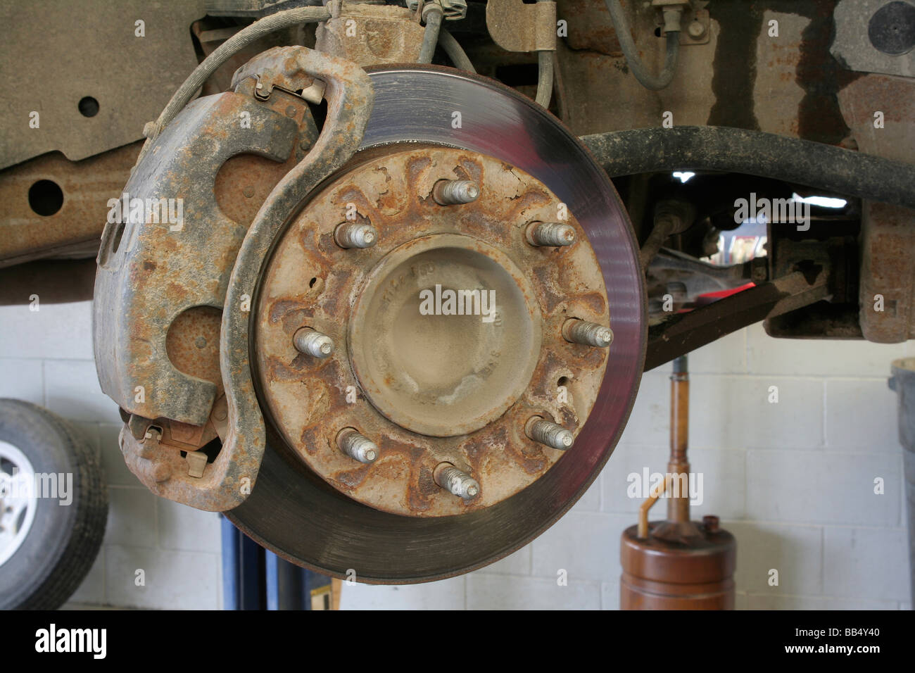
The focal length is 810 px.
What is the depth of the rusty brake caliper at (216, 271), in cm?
55.5
